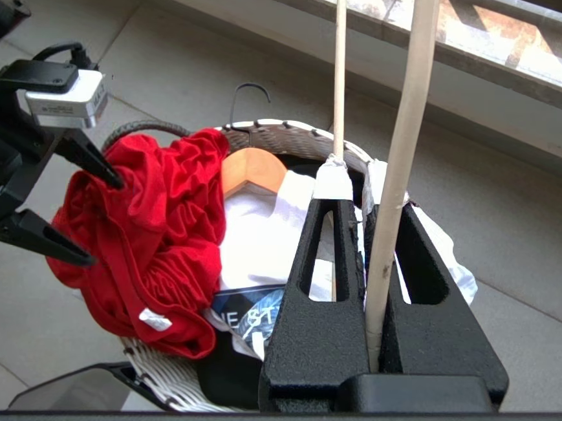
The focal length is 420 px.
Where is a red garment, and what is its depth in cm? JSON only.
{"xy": [151, 226], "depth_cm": 39.0}
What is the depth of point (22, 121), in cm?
30.0
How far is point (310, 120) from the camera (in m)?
0.86
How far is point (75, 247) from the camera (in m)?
0.33
